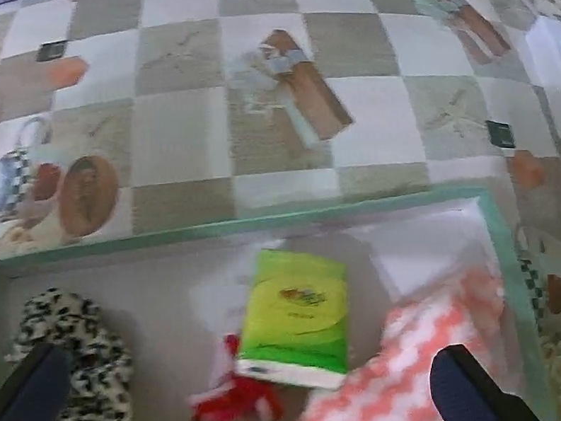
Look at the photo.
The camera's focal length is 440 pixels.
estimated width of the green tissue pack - 4 cm.
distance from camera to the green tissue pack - 18 cm.
